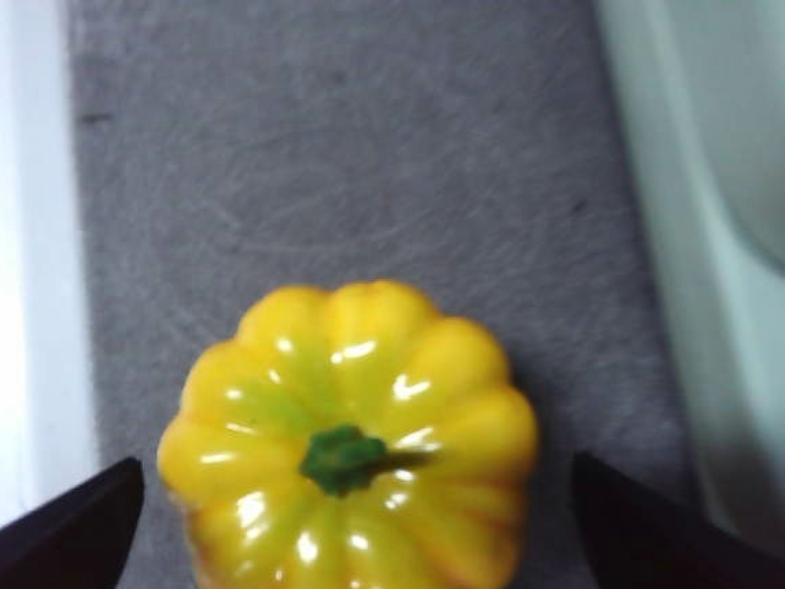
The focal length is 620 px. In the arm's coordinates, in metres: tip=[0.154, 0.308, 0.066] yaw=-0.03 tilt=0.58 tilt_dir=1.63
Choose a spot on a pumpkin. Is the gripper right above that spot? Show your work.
Pumpkin: pixel (346, 460)
Going straight down, the gripper lands at: (361, 476)
Error right in the image ≈ -0.002 m
Error up in the image ≈ 0.003 m
Image right, in the arm's axes = (cos(yaw), sin(yaw)) = (cos(-0.03), sin(-0.03)) = (1.000, -0.030)
Image up, in the arm's axes = (-sin(yaw), cos(yaw)) = (0.030, 1.000)
Move = error right · image right + error up · image up = -0.002 · (1.000, -0.030) + 0.003 · (0.030, 1.000) = (-0.002, 0.003) m
New position = tip + move = (0.154, 0.308) + (-0.002, 0.003) = (0.152, 0.311) m
Length of the move = √((-0.002)² + 0.003²) = 0.004 m
Lined up (within 0.02 m)? 0.004 < 0.02, so yes
